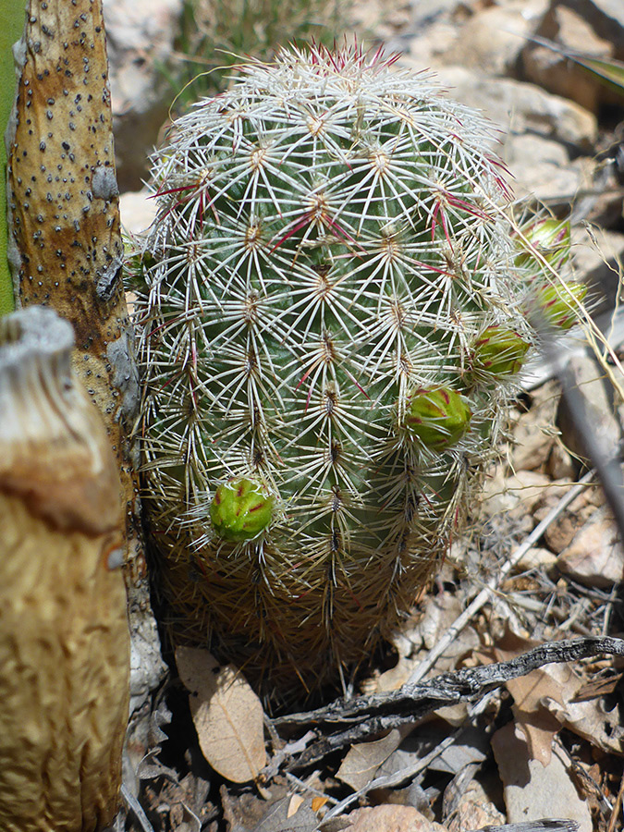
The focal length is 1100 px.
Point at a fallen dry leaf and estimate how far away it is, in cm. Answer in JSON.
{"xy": [224, 715], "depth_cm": 21.2}
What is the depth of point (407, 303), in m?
0.187
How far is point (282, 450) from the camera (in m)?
0.192
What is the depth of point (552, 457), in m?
0.277
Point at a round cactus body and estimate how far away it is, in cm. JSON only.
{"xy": [321, 353], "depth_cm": 18.6}
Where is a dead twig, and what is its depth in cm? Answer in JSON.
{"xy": [496, 581], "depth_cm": 25.0}
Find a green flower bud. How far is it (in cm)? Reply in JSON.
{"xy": [437, 417], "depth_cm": 18.1}
